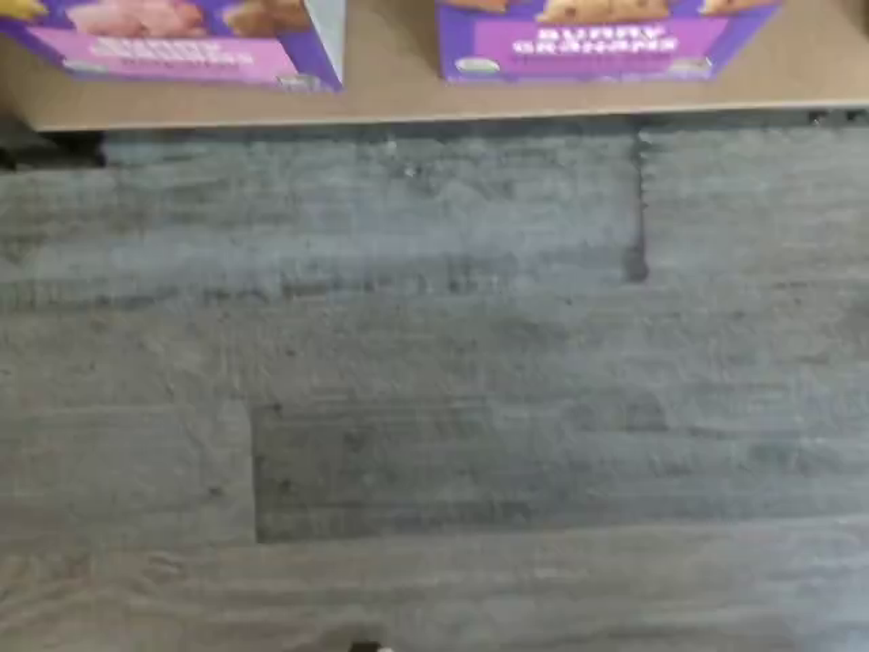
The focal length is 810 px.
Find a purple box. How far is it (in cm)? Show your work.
Pixel: (493, 40)
Endpoints: (440, 41), (747, 41)
Size in pixels = 747 - 440 = 307 px
Real size ≈ 13.5 cm
Distance from the camera = focal length * real size / size in pixels = 810 * 13.5 / 307 = 35.6 cm
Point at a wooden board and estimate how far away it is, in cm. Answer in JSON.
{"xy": [807, 60], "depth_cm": 41.9}
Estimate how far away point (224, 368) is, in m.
0.495
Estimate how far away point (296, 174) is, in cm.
49.6
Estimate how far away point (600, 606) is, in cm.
48.7
